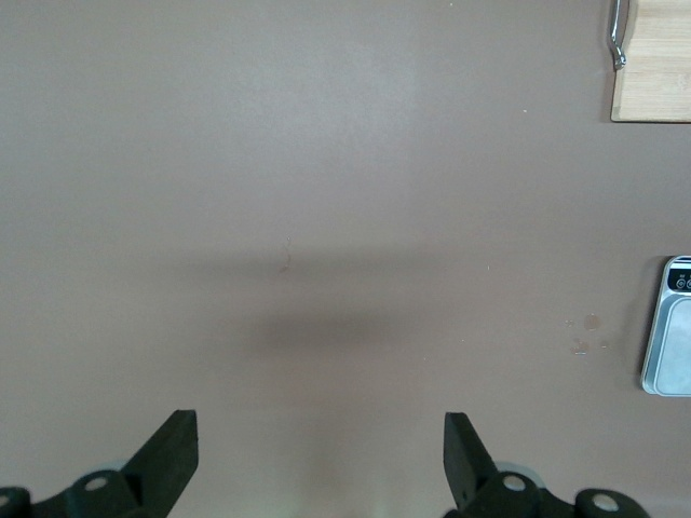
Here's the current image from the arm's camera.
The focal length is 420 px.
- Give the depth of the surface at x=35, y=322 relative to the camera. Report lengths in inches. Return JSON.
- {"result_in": 21.1}
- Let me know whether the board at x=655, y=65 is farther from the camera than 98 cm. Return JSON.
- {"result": false}
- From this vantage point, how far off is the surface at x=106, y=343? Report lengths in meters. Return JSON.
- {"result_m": 0.548}
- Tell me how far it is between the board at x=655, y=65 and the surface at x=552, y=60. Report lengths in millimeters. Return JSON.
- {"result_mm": 125}
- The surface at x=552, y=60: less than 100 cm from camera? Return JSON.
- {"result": true}
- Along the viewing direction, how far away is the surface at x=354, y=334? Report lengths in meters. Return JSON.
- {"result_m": 0.565}
